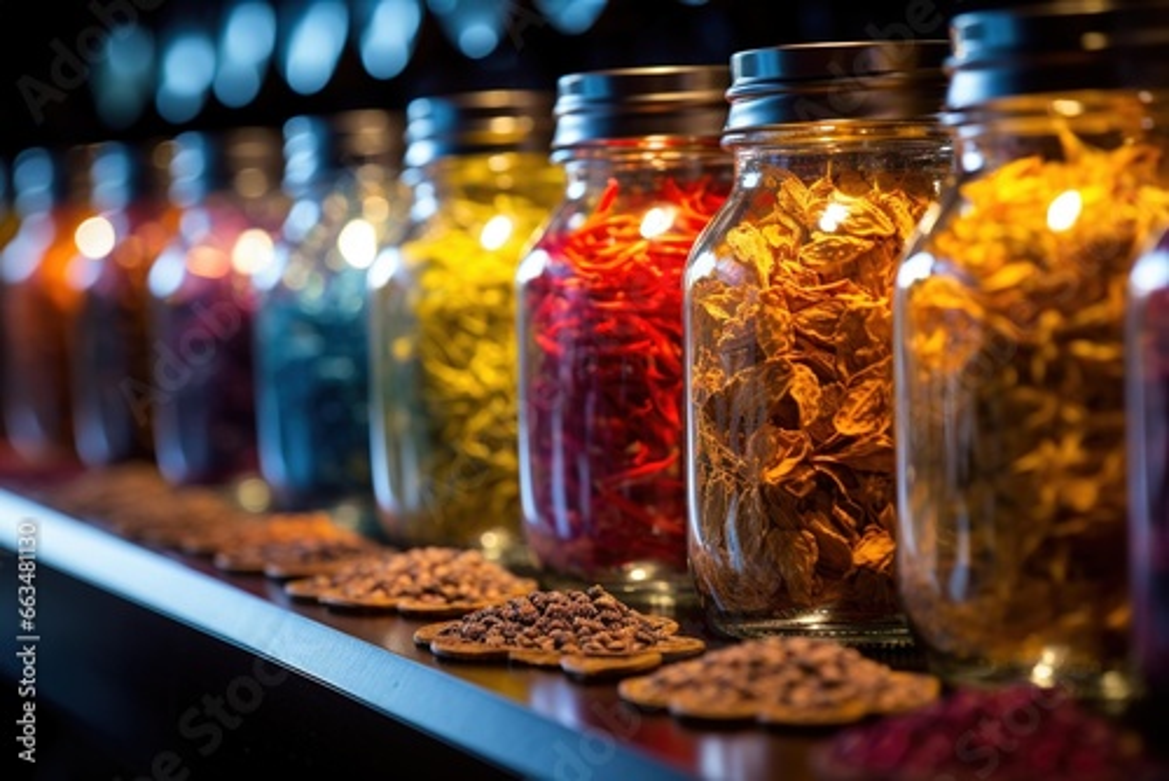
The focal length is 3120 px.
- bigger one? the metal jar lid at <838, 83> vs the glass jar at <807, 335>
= glass jar
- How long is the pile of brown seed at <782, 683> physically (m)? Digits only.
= 0.083
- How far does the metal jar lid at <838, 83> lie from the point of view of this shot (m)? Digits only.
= 0.904
